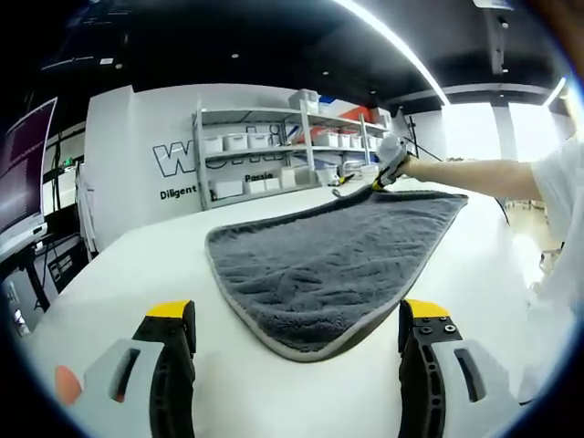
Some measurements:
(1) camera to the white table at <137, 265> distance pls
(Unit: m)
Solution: The camera's distance to the white table at <137, 265> comes out to 0.283 m.
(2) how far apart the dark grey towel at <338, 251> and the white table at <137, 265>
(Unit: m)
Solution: The Euclidean distance from the dark grey towel at <338, 251> to the white table at <137, 265> measures 0.380 m.
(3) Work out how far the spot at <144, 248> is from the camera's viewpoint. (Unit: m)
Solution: The depth at the spot at <144, 248> is 0.394 m.
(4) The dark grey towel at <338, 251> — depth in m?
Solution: Measured from the camera, the dark grey towel at <338, 251> is 0.250 m away.
